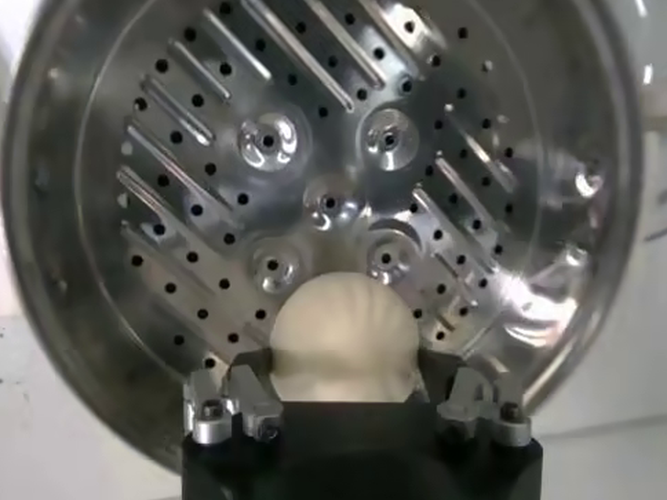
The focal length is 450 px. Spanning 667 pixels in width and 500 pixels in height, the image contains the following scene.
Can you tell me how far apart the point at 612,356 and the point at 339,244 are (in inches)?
16.98

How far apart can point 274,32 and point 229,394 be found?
0.192 m

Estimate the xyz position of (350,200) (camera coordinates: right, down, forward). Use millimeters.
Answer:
(11, -31, 279)

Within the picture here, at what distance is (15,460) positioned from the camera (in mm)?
419

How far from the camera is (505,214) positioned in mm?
301

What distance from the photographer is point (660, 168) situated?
481 mm

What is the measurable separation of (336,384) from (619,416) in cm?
49.8

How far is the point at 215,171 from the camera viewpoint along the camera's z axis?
260 millimetres

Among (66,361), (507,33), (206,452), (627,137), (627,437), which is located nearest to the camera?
(206,452)

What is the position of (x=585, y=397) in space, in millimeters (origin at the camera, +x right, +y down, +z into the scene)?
(302, 177, 542)

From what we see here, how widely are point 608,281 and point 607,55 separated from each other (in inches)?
4.47

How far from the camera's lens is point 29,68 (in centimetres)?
17.1

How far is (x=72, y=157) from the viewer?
0.738 ft

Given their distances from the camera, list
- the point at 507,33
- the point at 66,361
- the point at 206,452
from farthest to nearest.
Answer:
1. the point at 507,33
2. the point at 66,361
3. the point at 206,452

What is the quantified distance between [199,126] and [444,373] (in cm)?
18.4

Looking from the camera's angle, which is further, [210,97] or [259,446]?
[210,97]

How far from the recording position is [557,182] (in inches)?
11.31

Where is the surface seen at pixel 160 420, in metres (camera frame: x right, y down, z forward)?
(-0.090, 0.088, 0.230)

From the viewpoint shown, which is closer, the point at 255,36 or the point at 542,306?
the point at 255,36

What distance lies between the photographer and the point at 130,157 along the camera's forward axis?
0.815ft

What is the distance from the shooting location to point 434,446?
14.3 cm

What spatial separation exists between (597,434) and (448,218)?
422 mm

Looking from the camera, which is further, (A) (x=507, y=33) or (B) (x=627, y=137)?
(A) (x=507, y=33)
